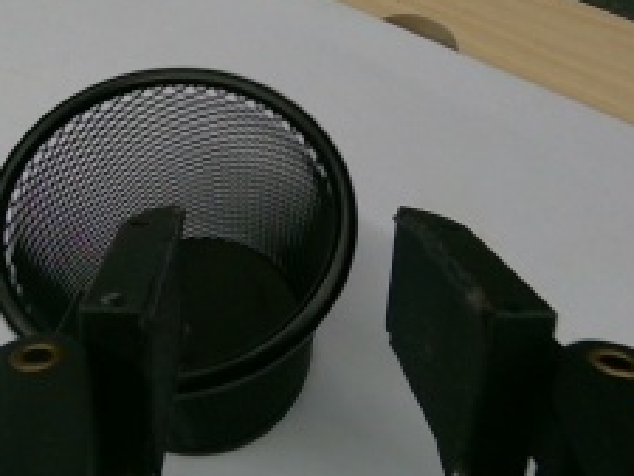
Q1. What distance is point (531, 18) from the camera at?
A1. 0.365 m.

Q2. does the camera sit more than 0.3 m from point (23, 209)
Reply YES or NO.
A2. NO

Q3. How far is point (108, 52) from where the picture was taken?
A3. Roughly 0.296 m from the viewpoint.

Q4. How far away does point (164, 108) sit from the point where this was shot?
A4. Maybe 0.176 m.

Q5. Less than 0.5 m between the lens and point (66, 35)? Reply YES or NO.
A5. YES

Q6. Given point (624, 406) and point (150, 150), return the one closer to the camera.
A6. Point (624, 406), by the look of it.

